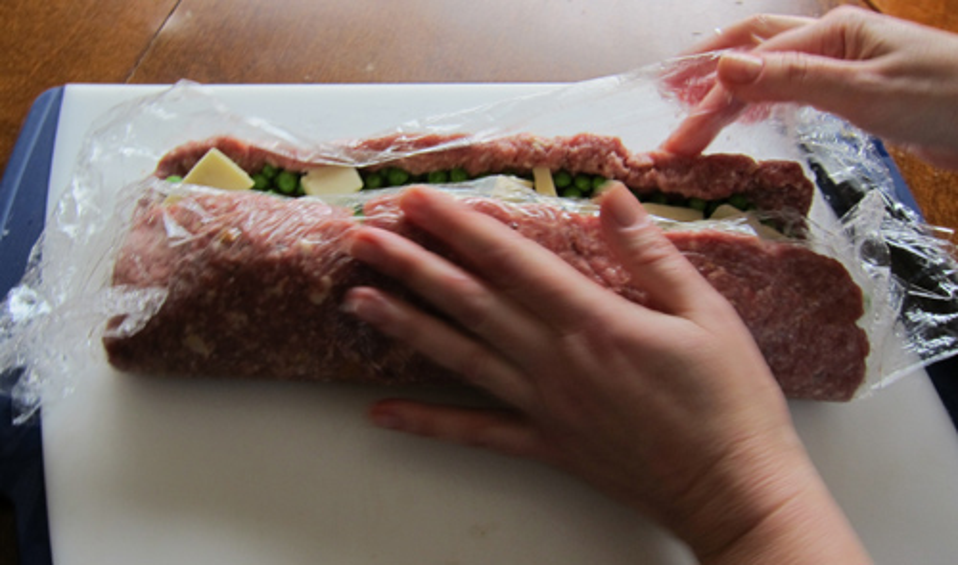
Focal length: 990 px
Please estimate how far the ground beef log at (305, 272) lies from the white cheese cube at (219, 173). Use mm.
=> 63
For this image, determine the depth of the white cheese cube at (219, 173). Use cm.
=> 42.1
